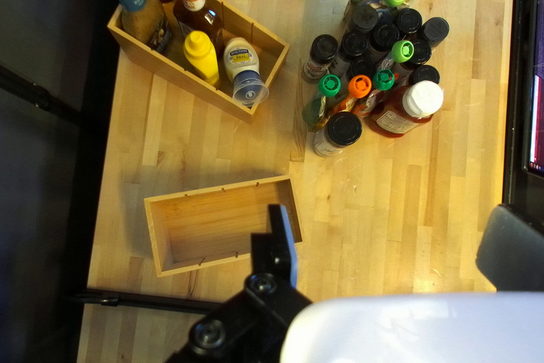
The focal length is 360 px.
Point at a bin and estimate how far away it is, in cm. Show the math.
Pixel: (219, 189)
Endpoints: (150, 238), (296, 213)
Apparent span = sqrt((296 - 150)**2 + (238 - 213)**2) = 148 px
Actual span ~ 26.3 cm
Depth = focal length * actual span / apparent span = 360 * 26.3 / 148 = 64.0 cm
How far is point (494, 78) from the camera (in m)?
0.70
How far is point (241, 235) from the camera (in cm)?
66.8
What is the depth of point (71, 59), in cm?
82.5
